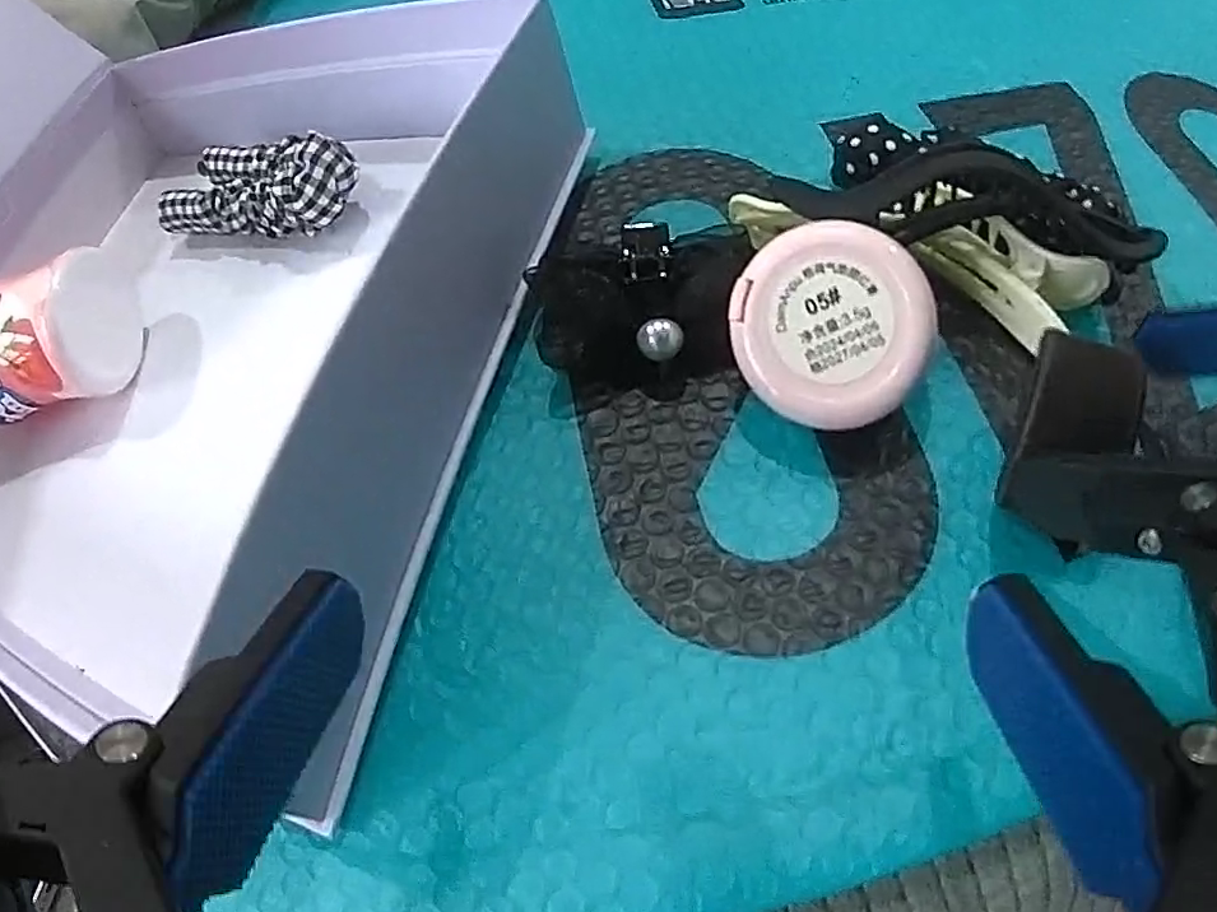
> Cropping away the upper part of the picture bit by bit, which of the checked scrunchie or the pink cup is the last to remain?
the pink cup
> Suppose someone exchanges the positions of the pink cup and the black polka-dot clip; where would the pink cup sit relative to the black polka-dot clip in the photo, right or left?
right
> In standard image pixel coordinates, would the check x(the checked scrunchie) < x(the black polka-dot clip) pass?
yes
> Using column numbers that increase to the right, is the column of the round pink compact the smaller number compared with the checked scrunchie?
no
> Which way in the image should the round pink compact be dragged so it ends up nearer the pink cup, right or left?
left
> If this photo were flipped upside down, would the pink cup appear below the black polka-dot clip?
no
